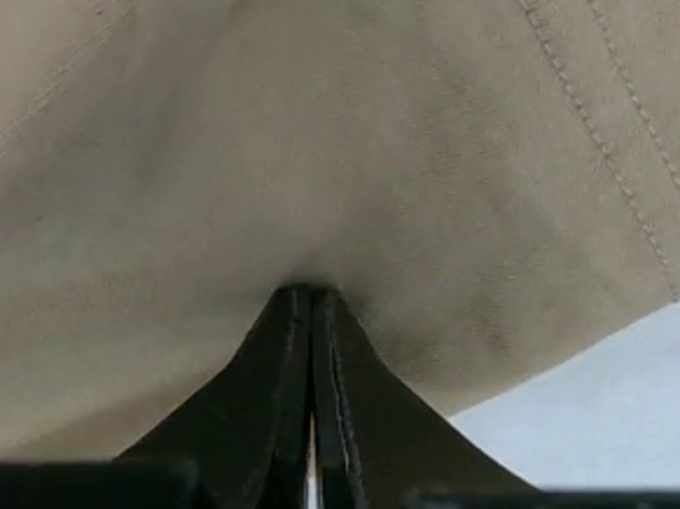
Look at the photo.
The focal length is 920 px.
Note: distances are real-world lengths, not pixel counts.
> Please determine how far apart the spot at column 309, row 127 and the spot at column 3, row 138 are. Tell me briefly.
Close to 4.3 centimetres.
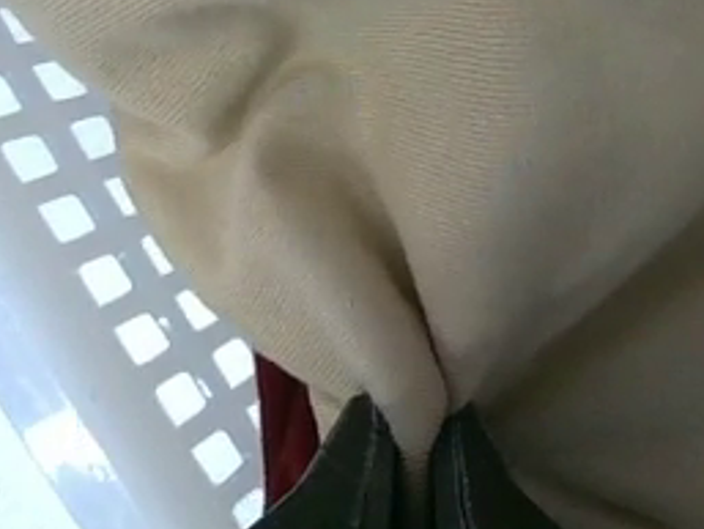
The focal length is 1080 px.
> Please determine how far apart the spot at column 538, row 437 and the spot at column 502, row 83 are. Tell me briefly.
Close to 5.7 centimetres.
